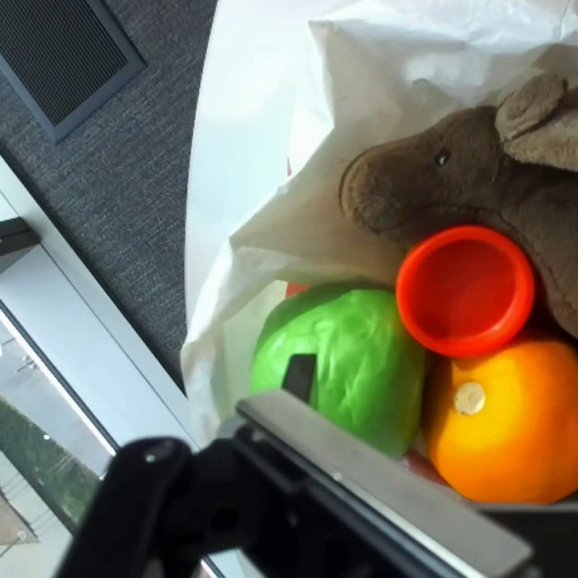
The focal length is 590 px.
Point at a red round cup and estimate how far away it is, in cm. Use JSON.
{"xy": [467, 291], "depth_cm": 22.2}
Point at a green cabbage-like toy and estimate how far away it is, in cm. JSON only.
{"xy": [352, 349], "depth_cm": 22.2}
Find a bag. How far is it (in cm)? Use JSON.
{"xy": [404, 64], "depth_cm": 20.4}
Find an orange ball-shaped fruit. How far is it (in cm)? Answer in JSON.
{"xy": [520, 426], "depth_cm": 21.9}
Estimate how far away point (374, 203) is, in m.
0.200
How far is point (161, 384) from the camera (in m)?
1.209
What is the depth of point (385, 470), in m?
0.092
